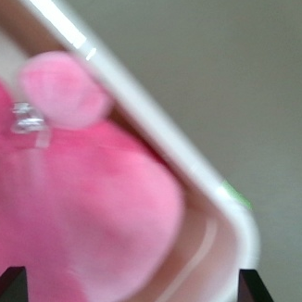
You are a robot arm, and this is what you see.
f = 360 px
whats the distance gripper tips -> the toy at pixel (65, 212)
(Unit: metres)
0.104 m
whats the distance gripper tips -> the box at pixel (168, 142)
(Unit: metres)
0.119 m
